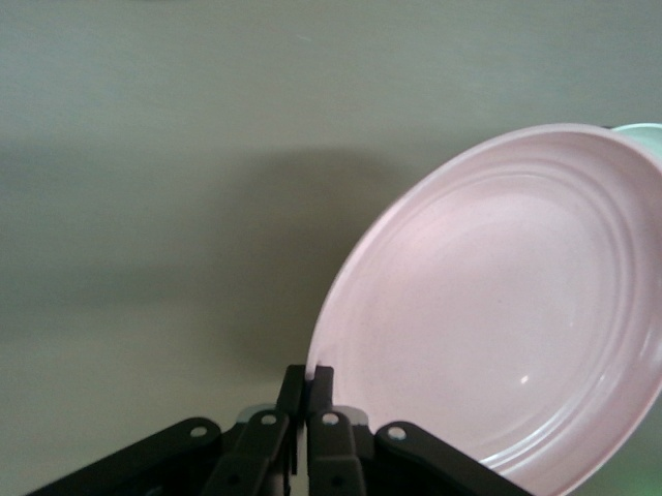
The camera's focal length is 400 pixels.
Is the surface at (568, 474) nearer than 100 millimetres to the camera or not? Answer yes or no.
no
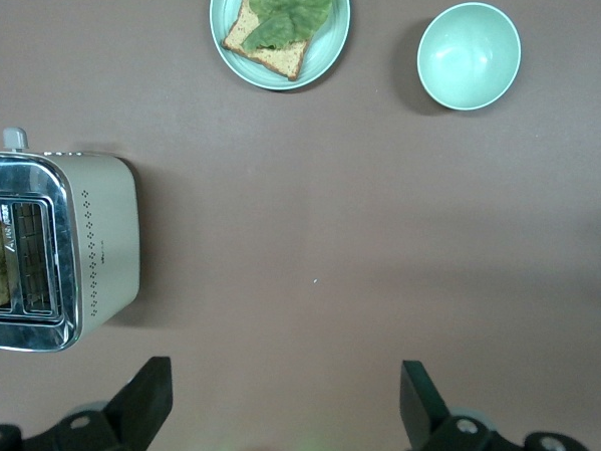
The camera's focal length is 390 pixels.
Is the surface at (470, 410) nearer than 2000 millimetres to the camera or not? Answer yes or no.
yes
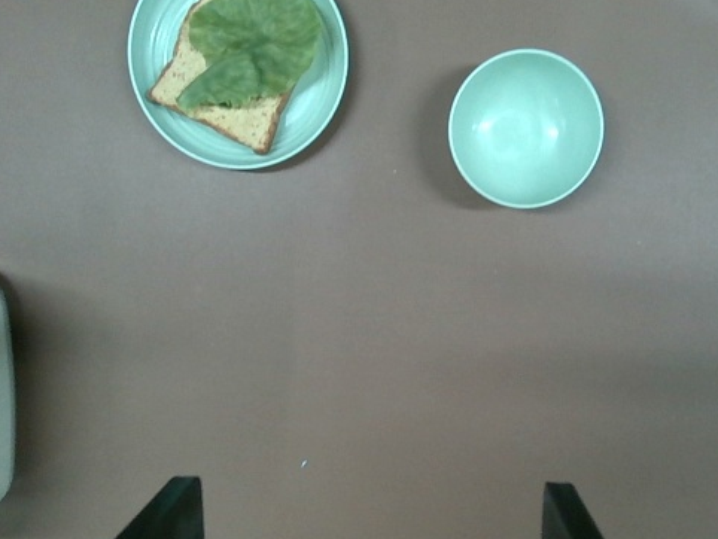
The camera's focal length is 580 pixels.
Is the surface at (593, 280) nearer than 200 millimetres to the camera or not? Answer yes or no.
no
